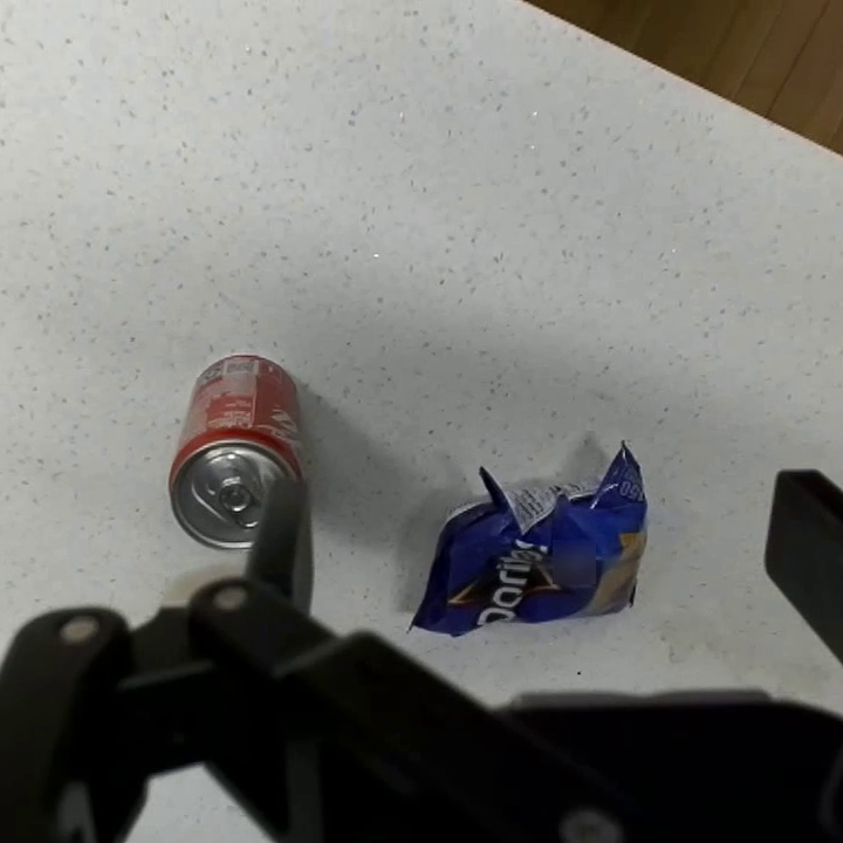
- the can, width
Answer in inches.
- About 2.1 inches.
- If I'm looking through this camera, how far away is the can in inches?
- About 13.8 inches.
